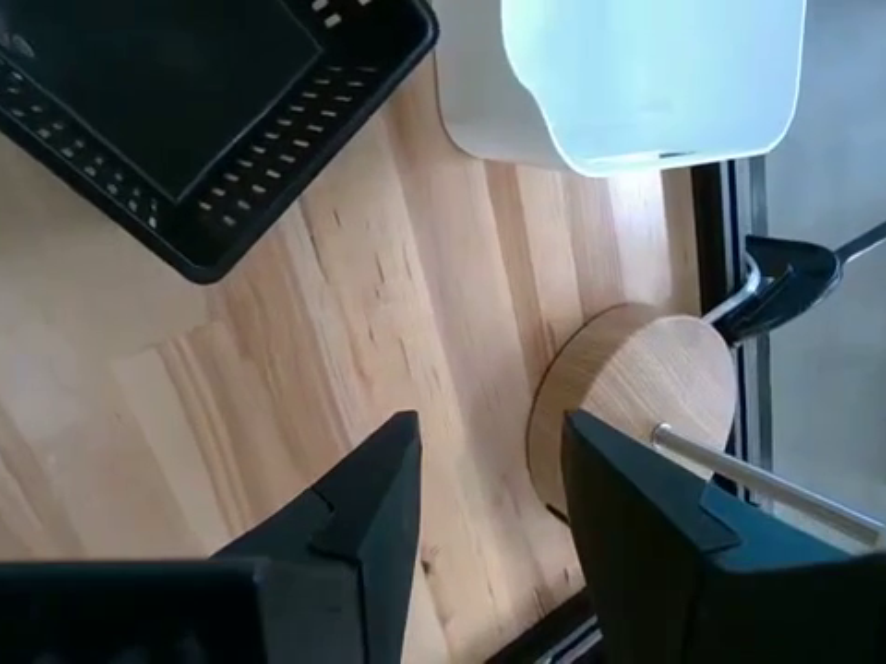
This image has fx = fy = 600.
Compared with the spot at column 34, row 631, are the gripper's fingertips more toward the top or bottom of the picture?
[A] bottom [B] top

B

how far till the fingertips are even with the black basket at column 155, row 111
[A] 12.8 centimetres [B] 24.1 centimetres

A

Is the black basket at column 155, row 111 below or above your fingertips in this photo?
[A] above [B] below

A

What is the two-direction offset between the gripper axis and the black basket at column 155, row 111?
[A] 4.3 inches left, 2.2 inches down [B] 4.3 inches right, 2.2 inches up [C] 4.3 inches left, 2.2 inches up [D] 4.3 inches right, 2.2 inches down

C

